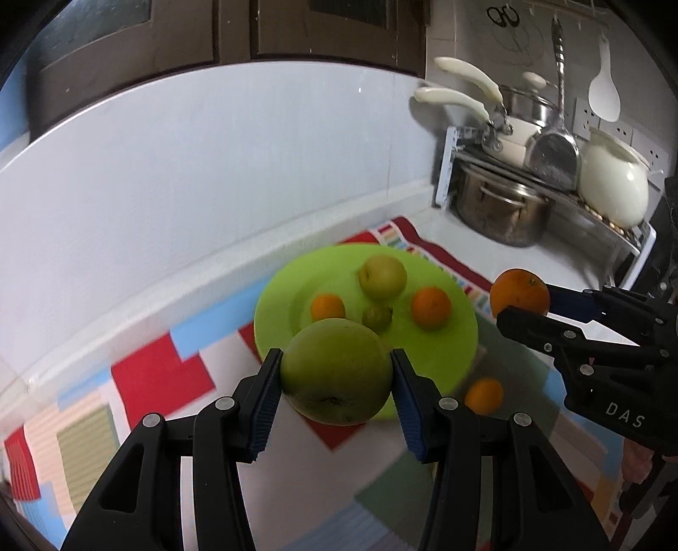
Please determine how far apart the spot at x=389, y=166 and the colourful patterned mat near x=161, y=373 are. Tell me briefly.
Approximately 399 millimeters.
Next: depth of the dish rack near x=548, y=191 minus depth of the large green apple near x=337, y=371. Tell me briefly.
Around 183 millimeters, I think.
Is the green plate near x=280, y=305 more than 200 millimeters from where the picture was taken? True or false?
True.
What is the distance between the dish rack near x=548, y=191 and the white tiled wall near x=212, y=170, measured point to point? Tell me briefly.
roughly 443 millimeters
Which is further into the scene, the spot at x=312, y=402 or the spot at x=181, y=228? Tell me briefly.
The spot at x=181, y=228.
